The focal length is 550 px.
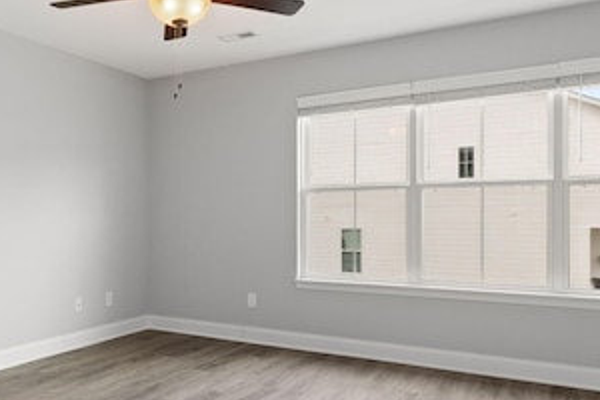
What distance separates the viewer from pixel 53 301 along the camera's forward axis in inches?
179

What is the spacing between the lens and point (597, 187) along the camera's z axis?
4.55 m

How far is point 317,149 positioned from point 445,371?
2213mm

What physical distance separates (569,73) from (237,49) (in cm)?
259

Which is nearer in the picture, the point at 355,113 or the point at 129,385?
the point at 129,385

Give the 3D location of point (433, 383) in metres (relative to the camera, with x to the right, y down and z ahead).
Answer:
(0.93, 1.37, 4.31)

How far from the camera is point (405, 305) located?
4888 mm

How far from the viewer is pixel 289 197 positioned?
5.31 metres

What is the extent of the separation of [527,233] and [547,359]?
95 centimetres

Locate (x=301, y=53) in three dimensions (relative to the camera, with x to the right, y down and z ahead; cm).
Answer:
(-5, -138, 531)

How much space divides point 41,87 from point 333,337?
345cm

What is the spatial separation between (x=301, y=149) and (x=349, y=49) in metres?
0.98

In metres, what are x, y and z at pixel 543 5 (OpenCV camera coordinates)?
(1.68, -1.40, 4.49)

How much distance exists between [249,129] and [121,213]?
157 centimetres

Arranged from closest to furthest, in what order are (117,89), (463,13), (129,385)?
(129,385)
(463,13)
(117,89)

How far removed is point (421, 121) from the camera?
197 inches

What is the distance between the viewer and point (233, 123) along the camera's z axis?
5542 millimetres

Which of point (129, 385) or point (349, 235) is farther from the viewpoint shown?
point (349, 235)

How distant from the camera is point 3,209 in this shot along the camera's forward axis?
408 centimetres

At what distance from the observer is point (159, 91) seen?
587 cm

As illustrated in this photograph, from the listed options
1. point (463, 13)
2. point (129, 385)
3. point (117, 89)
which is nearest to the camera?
point (129, 385)

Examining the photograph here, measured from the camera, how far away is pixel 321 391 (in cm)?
397
